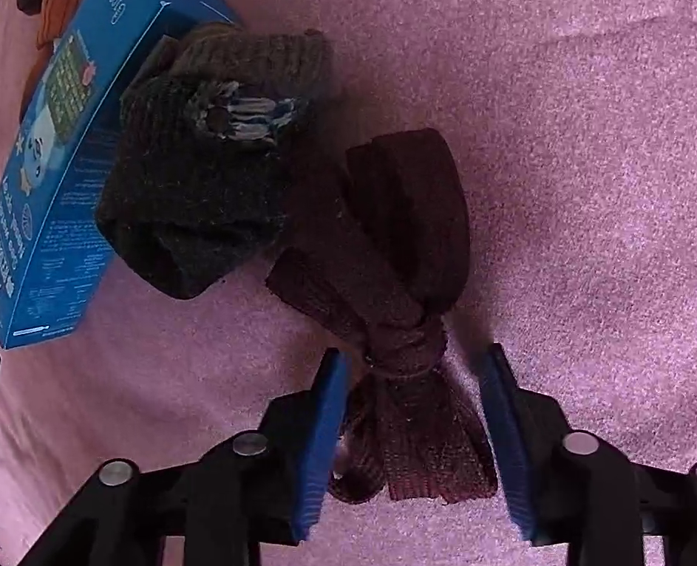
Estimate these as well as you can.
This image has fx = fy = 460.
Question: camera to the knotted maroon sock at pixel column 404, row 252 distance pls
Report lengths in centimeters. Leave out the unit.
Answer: 10.1

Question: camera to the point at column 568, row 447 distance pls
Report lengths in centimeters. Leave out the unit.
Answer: 7.1

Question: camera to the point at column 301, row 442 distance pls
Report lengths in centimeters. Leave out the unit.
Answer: 8.4

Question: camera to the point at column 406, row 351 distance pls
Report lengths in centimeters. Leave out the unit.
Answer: 11.1

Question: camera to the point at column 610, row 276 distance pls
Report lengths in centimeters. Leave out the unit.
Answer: 9.8

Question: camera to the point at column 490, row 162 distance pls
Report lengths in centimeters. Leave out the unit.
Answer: 10.7

